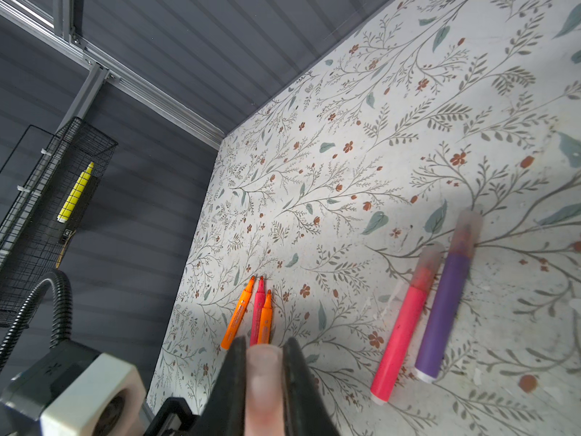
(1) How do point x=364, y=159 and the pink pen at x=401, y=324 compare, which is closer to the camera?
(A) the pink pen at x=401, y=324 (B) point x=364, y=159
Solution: A
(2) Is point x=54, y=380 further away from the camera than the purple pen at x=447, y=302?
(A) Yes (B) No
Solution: B
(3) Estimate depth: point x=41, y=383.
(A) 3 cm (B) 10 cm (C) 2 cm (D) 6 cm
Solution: B
